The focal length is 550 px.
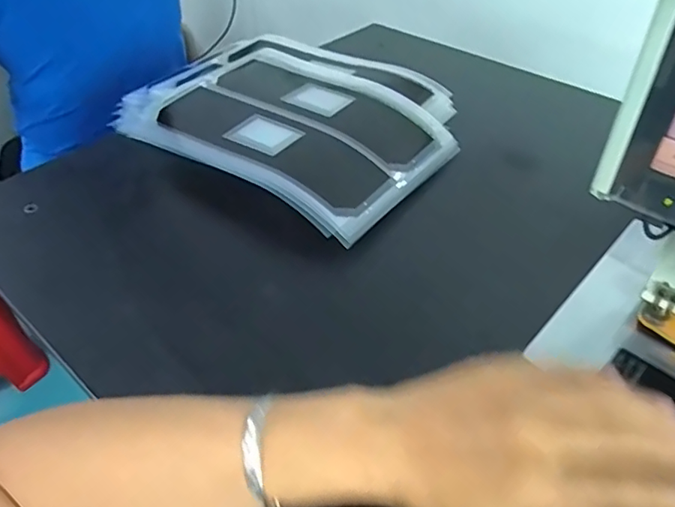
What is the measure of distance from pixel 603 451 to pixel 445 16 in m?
2.119

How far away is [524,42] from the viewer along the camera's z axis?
2.089m

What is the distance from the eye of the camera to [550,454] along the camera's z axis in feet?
0.858

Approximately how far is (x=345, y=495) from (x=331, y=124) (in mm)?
389

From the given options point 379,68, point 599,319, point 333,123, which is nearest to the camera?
point 599,319

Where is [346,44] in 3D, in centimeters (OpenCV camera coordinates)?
(1.5, -33.0, 86.5)

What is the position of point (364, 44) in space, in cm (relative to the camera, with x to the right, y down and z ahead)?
(4.2, -33.1, 86.5)

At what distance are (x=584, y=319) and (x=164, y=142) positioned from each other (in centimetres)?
45.3

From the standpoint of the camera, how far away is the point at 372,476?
11.13 inches

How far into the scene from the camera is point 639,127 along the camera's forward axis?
292mm

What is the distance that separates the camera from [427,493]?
27.6 centimetres

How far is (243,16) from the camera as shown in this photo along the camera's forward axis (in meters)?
1.643

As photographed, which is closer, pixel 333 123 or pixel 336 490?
pixel 336 490

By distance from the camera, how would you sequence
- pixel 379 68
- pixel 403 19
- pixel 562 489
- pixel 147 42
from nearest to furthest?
pixel 562 489 < pixel 379 68 < pixel 147 42 < pixel 403 19

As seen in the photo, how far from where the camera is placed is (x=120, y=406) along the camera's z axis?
1.035ft

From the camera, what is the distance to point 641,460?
0.262 meters

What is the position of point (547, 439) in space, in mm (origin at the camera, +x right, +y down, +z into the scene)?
(101, 90, 264)

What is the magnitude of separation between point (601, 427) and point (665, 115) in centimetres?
16.2

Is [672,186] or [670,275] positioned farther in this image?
[670,275]

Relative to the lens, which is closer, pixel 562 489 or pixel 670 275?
pixel 562 489

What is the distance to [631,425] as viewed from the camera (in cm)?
27.1

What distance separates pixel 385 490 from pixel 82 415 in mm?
174

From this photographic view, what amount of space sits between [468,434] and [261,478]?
11.0 cm
